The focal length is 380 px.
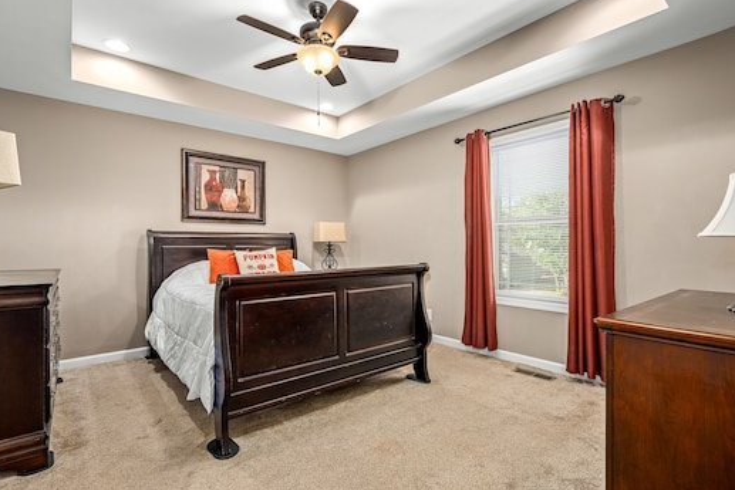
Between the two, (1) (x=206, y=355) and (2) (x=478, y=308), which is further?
(2) (x=478, y=308)

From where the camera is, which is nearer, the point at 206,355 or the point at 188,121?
the point at 206,355

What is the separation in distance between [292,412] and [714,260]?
9.85 feet

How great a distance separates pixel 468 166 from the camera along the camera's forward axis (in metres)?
3.98

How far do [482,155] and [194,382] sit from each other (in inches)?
126

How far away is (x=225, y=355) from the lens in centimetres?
215

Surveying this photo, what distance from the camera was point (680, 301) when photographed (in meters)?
1.56

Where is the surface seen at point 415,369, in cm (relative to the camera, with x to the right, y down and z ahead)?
(41, 107, 324)

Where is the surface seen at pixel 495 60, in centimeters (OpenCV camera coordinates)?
(106, -152, 316)

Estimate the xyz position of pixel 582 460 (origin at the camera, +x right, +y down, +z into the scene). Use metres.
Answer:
(1.12, 1.13, 1.96)

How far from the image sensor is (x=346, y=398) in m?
2.82

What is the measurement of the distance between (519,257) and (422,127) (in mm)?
1852

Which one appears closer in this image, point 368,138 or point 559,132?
point 559,132

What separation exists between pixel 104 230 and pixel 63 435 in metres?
2.17

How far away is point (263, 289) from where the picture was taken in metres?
2.32

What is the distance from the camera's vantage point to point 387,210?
5.05m

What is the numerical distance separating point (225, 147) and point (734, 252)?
15.6 ft

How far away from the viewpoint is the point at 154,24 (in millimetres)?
2981

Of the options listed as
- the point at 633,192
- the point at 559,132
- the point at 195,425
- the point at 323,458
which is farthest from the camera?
the point at 559,132

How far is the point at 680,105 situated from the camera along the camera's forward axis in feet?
8.78

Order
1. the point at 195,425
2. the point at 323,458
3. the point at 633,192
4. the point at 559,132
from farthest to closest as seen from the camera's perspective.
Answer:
1. the point at 559,132
2. the point at 633,192
3. the point at 195,425
4. the point at 323,458

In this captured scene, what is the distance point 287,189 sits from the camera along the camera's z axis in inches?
202

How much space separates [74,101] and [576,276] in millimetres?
4789
